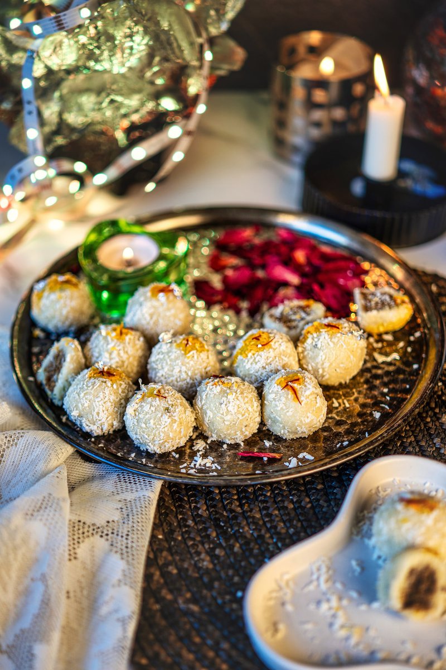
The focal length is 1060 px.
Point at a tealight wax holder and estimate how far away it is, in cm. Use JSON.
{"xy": [318, 90], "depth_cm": 69.5}
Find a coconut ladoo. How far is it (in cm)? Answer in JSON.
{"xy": [98, 399], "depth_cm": 52.8}
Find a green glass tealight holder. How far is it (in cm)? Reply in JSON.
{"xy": [129, 262], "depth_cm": 61.1}
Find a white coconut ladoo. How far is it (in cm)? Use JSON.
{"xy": [292, 404], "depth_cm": 51.9}
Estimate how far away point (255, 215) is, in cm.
66.6
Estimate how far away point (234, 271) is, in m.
0.640
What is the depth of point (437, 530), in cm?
47.6
